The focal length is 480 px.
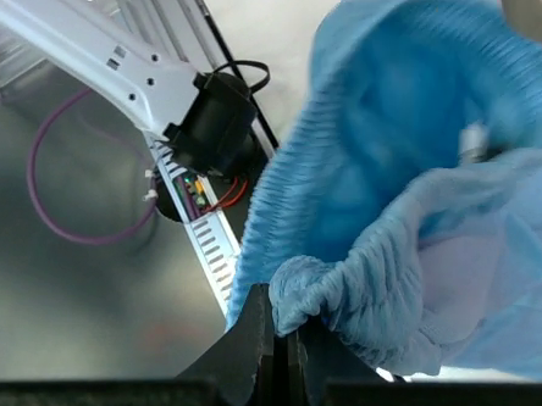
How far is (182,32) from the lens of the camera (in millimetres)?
598

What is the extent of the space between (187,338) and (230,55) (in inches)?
13.04

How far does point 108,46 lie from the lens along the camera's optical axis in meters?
0.357

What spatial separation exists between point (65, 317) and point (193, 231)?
184 millimetres

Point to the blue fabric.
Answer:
[416,178]

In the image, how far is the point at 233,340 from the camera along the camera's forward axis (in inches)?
3.79

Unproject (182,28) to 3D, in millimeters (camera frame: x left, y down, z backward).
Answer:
(108, -212, -600)

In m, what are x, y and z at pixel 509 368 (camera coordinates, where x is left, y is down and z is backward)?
(-0.213, 0.148, -0.408)

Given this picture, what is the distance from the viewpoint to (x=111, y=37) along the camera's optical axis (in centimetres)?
35.8

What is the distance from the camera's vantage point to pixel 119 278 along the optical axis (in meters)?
0.548

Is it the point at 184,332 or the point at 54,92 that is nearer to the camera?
the point at 184,332

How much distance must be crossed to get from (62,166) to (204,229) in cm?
21.0

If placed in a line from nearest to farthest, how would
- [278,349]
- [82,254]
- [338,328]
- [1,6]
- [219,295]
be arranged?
[278,349] → [338,328] → [1,6] → [219,295] → [82,254]

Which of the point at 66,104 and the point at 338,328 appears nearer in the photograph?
the point at 338,328

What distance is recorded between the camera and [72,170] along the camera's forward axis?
0.597 metres

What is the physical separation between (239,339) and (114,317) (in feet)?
1.588

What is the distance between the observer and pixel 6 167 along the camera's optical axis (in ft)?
2.034

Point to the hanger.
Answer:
[535, 18]

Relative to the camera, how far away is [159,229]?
0.551m
